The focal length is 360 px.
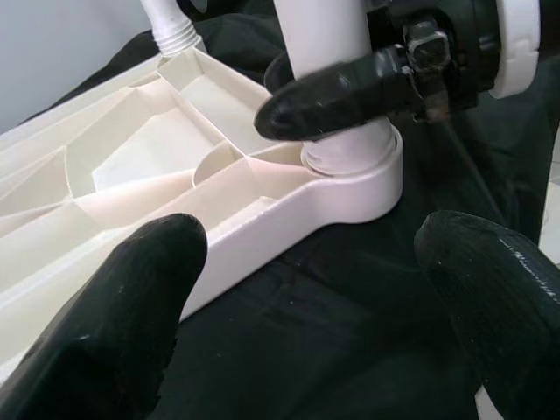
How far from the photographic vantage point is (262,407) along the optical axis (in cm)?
11.7

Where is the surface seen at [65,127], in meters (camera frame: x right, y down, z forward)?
(-0.155, -0.060, 0.252)

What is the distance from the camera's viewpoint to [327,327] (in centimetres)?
12.8

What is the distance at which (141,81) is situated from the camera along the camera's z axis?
0.263 metres

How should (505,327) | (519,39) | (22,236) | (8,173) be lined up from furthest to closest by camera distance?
(8,173) > (22,236) > (519,39) > (505,327)

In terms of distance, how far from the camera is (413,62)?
0.105 metres

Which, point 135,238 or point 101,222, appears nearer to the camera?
point 135,238

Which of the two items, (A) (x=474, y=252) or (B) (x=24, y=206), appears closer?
(A) (x=474, y=252)

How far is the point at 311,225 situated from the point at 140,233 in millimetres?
80

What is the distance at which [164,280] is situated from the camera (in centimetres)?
7.2

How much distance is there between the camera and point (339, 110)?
0.111 m

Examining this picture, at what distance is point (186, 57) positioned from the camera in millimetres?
281

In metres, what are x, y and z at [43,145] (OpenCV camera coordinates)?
(-0.169, -0.047, 0.249)

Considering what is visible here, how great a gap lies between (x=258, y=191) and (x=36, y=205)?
0.460ft

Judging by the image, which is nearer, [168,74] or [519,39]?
[519,39]

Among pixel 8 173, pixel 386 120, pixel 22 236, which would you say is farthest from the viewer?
pixel 8 173

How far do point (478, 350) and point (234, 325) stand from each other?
88 mm

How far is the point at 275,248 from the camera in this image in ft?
0.474

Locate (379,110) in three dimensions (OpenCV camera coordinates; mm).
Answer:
(30, -32, 112)

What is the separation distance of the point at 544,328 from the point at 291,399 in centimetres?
8.5

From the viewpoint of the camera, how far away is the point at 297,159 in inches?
5.90

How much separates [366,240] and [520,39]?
0.269ft

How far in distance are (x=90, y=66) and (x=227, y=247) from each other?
1.555 feet
